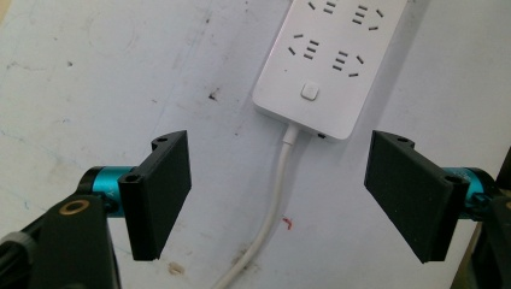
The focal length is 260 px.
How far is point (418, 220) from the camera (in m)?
0.081
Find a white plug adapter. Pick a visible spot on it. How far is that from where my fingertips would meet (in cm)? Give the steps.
Where the fingertips would meet: pixel (277, 161), depth ≈ 11.4 cm
White plug adapter: pixel (318, 75), depth ≈ 21.3 cm
Forward = object depth - fingertip depth = 21.3 - 11.4 = 9.9 cm
Right of the fingertips ≈ 4.2 cm
Down from the fingertips ≈ -6.4 cm
Straight-line distance = √(forward² + right² + down²) = √(9.9² + 4.2² + (-6.4)²) = 12.5 cm
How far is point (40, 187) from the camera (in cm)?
26.1
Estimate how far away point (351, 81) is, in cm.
21.0
